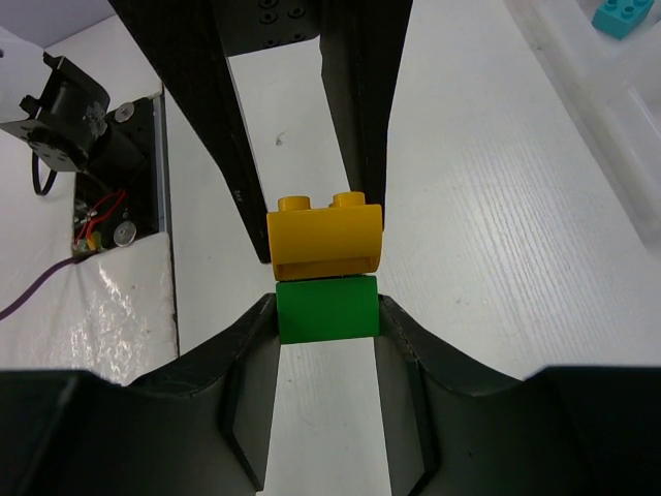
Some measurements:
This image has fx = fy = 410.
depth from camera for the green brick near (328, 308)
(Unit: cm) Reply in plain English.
Along the camera's viewing axis, the green brick near (328, 308) is 12.5 cm out.
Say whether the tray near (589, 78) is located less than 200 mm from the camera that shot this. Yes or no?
no
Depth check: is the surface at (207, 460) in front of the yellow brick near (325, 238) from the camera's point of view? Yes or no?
yes
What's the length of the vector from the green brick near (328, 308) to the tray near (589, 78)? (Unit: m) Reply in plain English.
The Euclidean distance from the green brick near (328, 308) to the tray near (589, 78) measures 0.333 m.
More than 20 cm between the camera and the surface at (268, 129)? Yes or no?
yes
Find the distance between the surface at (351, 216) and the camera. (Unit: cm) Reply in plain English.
The camera sees the surface at (351, 216) at a depth of 11.3 cm.
